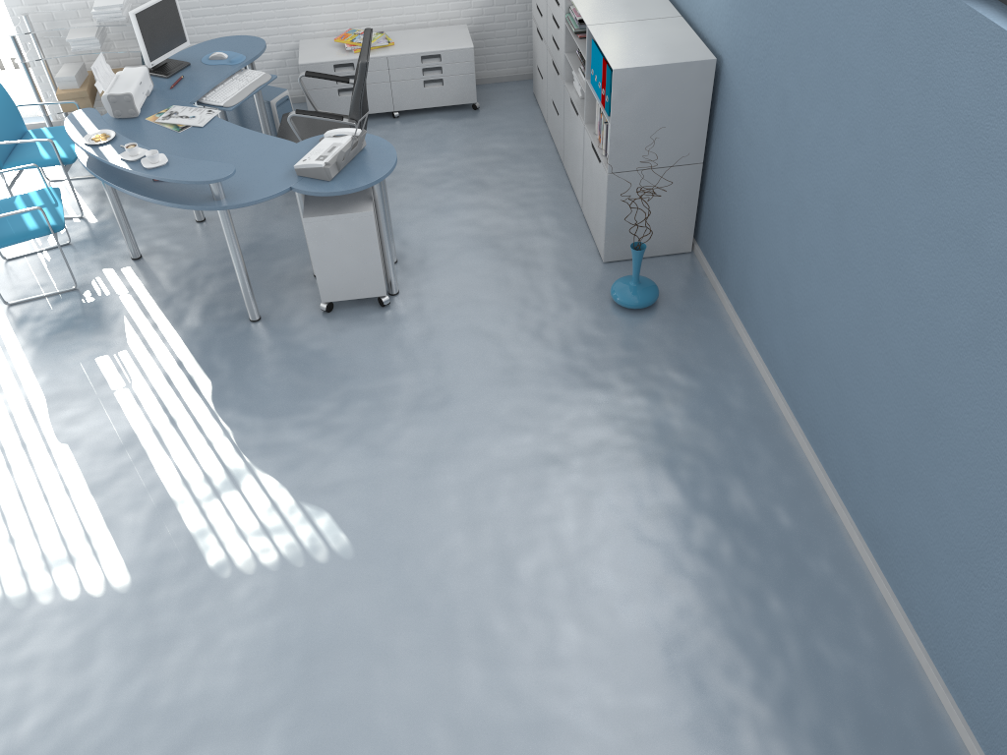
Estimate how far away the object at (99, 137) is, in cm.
442.9
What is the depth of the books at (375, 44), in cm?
625.4
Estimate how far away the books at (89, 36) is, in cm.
595.6
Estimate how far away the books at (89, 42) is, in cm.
597.3
